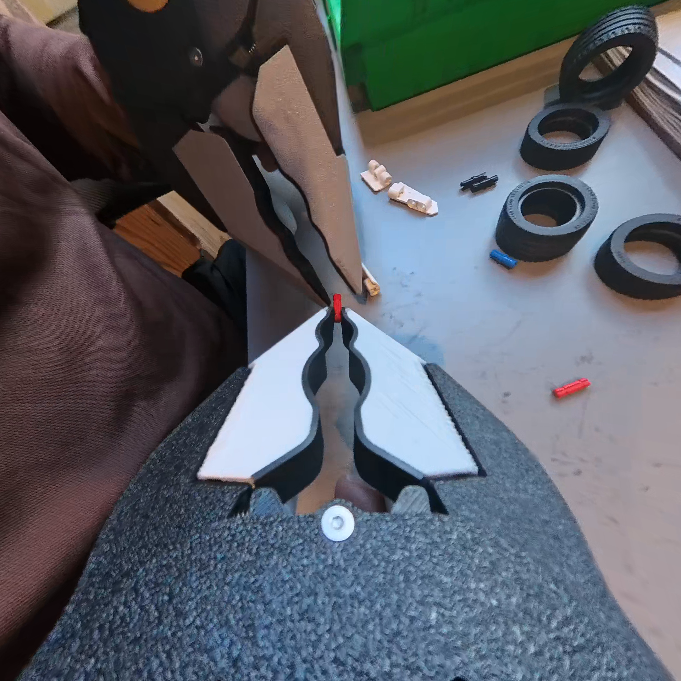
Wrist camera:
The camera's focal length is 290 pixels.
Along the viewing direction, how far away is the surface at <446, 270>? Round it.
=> 0.18 meters
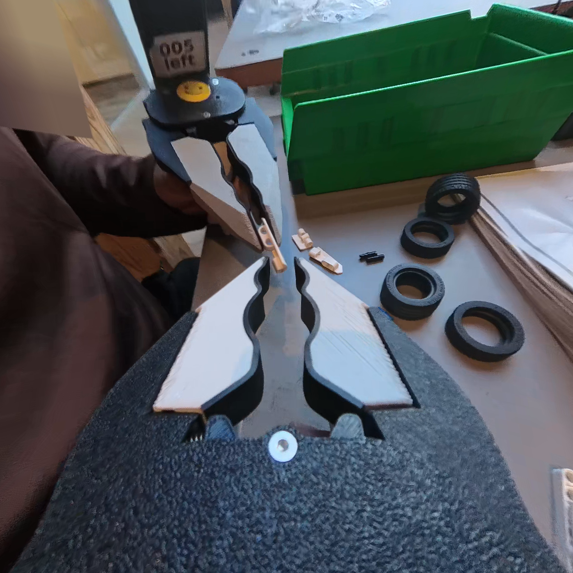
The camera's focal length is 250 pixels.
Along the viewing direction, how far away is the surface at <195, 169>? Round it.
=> 0.17 meters
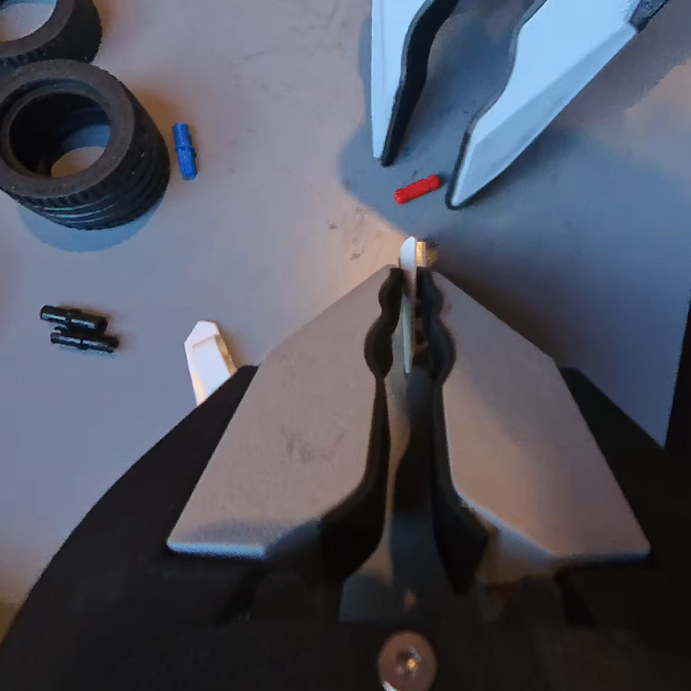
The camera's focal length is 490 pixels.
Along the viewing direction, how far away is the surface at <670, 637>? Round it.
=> 0.05 meters
